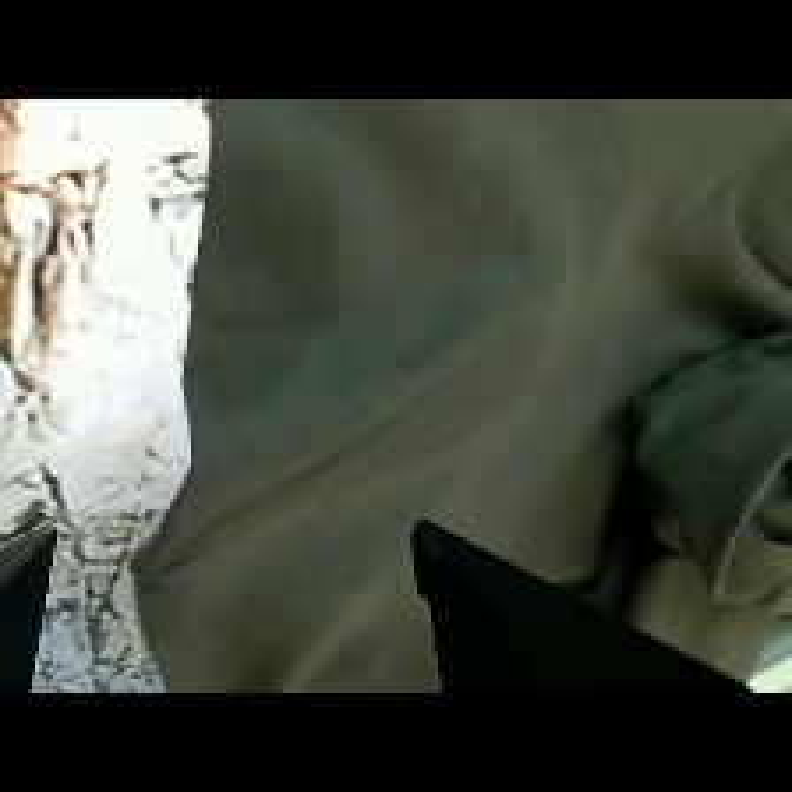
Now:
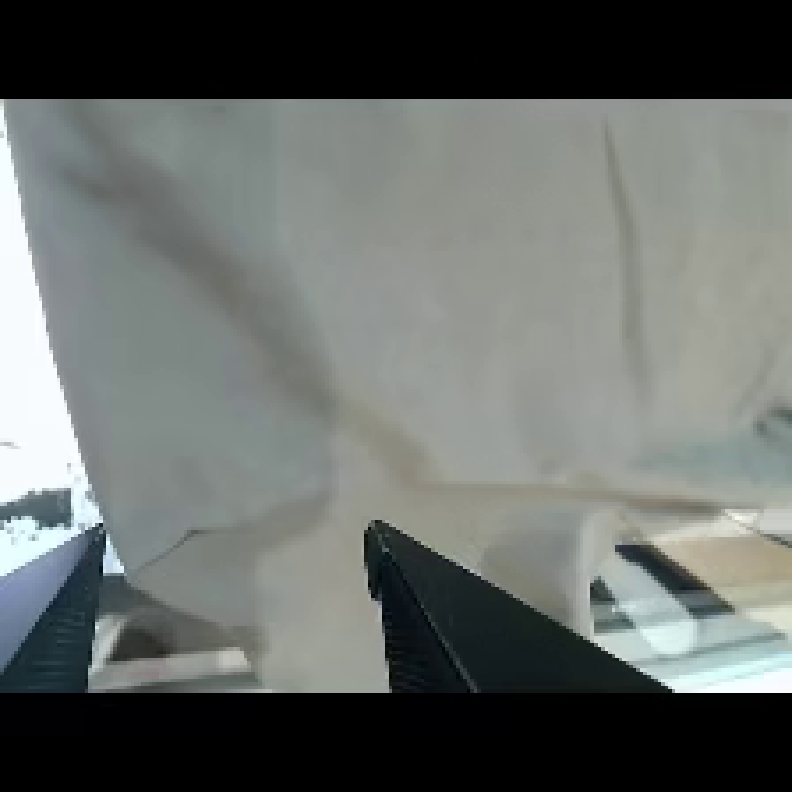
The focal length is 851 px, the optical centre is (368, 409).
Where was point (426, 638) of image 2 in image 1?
on the gripper
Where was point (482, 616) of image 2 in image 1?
on the gripper
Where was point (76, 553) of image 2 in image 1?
on the gripper
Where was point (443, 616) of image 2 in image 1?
on the gripper
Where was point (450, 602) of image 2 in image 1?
on the gripper
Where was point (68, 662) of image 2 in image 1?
on the gripper
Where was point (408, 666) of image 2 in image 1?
on the gripper
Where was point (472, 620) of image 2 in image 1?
on the gripper
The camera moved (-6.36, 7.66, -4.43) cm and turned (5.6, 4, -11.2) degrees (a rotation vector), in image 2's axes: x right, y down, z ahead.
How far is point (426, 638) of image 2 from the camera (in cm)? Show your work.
Match in image 1: it moves with the camera, so can't triangulate
Depth by eye: about 12.9 cm
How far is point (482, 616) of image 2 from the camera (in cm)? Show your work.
Match in image 1: it moves with the camera, so can't triangulate
Depth by eye: about 12.0 cm
